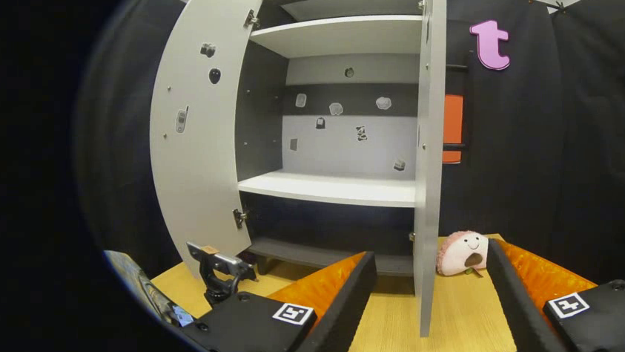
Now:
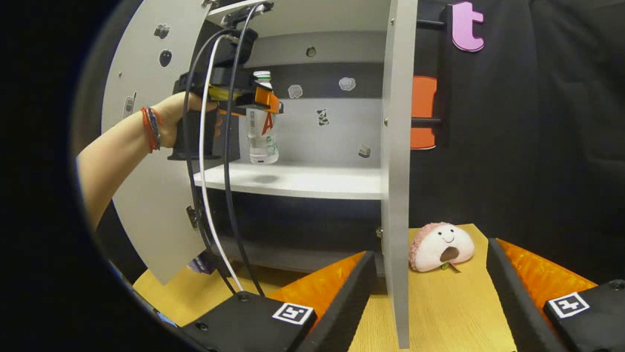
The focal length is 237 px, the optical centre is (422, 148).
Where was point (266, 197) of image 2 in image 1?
[308, 203]
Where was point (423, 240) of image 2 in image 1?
[450, 246]
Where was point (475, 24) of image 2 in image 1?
[501, 42]
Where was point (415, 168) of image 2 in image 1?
[446, 181]
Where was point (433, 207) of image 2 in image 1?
[463, 217]
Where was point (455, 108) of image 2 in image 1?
[484, 124]
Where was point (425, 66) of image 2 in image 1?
[454, 85]
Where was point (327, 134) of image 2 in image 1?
[365, 148]
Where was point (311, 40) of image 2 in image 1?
[349, 61]
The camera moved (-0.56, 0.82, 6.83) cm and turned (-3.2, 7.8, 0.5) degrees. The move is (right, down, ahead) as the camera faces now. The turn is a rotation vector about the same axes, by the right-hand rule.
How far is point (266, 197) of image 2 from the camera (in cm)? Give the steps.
Same point in image 1: (308, 203)
Lens distortion: too large to triangulate
Estimated depth ≈ 69.3 cm
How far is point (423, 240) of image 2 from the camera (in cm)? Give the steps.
Same point in image 1: (450, 246)
Lens distortion: too large to triangulate
Estimated depth ≈ 65.9 cm
